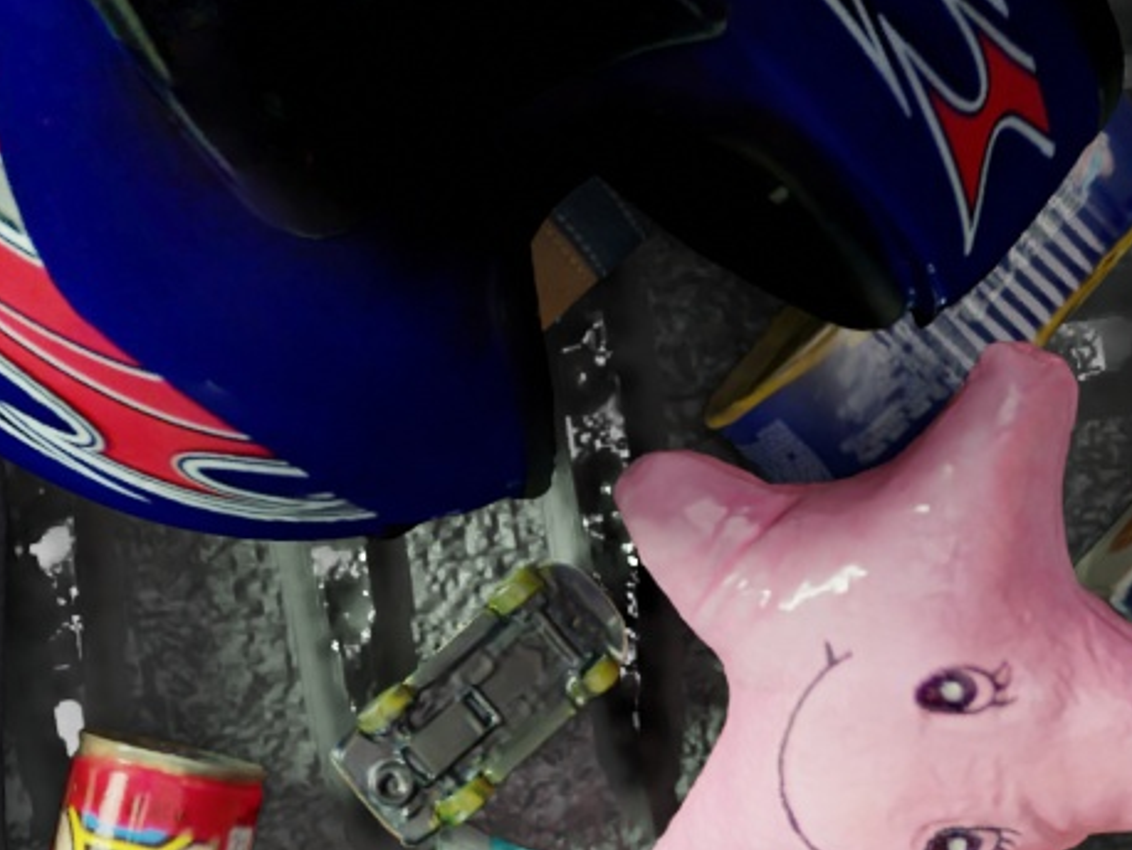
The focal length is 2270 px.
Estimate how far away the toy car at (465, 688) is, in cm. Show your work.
Edges: (366, 808), (604, 588)
True size ≈ 9.1 cm
Size in pixels = √((604 − 366)² + (808 − 588)²) = 324 px
Depth = focal length × true size / size in pixels = 2270 × 9.1 / 324 = 63.8 cm
